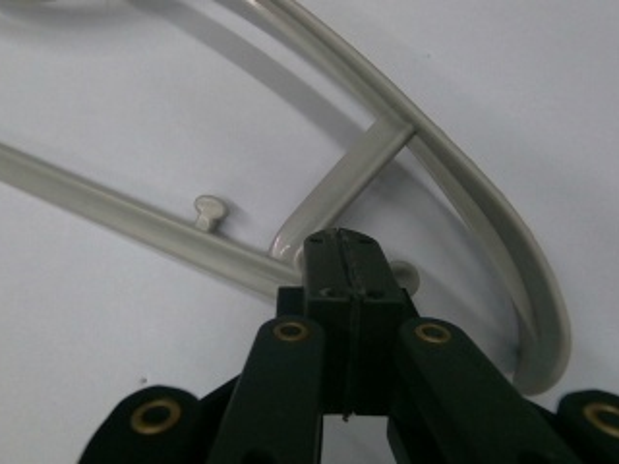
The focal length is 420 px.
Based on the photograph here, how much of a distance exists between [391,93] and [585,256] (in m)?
0.07

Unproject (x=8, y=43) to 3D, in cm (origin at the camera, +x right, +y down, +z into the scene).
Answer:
(-11.2, -7.0, 15.1)

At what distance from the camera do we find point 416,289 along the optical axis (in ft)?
0.33

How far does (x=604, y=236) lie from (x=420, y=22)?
92mm

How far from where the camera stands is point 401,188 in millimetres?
111

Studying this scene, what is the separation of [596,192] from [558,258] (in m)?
0.03

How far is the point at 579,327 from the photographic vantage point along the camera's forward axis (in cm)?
10.7

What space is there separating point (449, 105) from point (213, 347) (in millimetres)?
104

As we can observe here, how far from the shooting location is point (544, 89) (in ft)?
0.45

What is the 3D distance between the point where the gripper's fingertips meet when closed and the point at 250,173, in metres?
0.04

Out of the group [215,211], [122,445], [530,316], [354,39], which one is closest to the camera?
[122,445]

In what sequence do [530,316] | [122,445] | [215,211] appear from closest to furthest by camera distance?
[122,445], [530,316], [215,211]

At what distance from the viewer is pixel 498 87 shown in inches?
5.47

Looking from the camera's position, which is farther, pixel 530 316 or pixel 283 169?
pixel 283 169

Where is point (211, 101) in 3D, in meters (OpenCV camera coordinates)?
(-0.033, -0.044, 0.140)

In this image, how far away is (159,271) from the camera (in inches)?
4.79

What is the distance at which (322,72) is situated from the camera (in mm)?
141

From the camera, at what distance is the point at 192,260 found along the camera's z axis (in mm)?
122

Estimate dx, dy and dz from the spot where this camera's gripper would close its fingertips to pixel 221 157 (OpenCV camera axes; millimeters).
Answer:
(-33, -30, 21)

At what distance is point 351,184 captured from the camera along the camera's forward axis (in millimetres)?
105

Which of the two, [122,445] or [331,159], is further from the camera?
[331,159]

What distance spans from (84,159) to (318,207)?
0.08 metres

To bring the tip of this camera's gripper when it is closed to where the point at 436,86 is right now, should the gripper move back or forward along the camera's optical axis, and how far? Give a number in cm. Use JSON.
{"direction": "forward", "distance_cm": 2.7}

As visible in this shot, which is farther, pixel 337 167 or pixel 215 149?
pixel 215 149

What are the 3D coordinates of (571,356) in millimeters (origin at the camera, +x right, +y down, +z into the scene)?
(60, 29, 99)

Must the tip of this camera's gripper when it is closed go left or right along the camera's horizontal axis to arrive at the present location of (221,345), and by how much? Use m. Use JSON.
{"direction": "left", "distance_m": 0.028}

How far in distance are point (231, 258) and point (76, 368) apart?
0.06 metres
